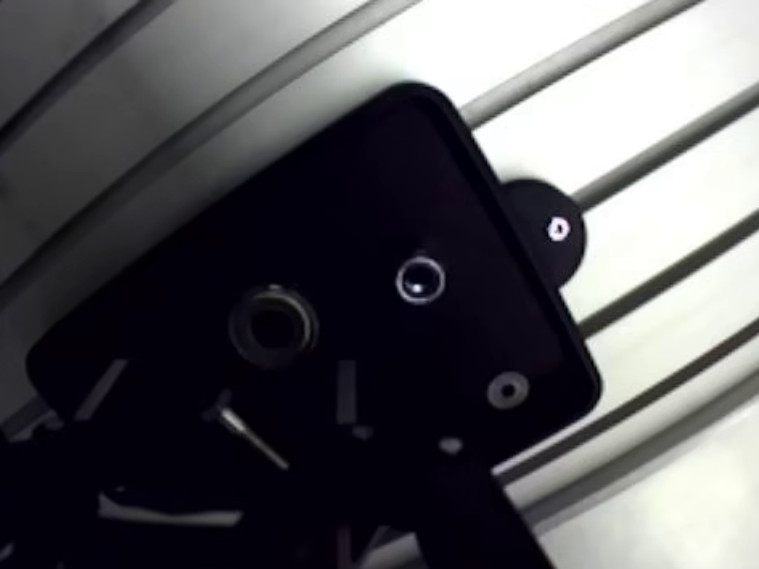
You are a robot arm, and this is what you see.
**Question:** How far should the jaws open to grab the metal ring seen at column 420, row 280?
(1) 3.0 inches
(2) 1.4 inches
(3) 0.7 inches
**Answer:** (3) 0.7 inches

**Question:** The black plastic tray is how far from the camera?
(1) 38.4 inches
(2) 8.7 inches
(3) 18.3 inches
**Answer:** (2) 8.7 inches

